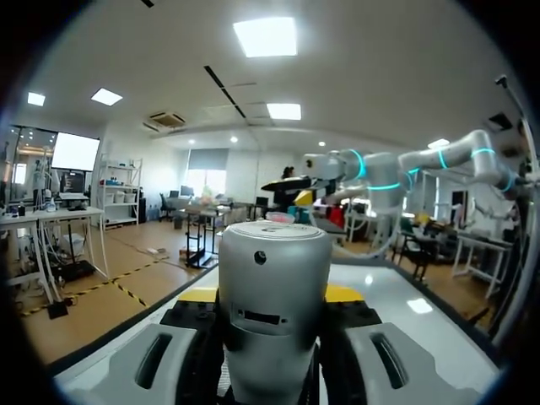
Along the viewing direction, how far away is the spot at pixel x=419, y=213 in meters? about 3.52 meters
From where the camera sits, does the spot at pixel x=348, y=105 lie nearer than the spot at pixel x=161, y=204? yes
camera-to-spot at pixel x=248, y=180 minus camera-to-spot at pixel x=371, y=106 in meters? about 2.59 meters
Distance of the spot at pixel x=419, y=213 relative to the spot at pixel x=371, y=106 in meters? about 3.10 meters
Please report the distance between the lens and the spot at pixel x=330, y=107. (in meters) about 2.63 meters
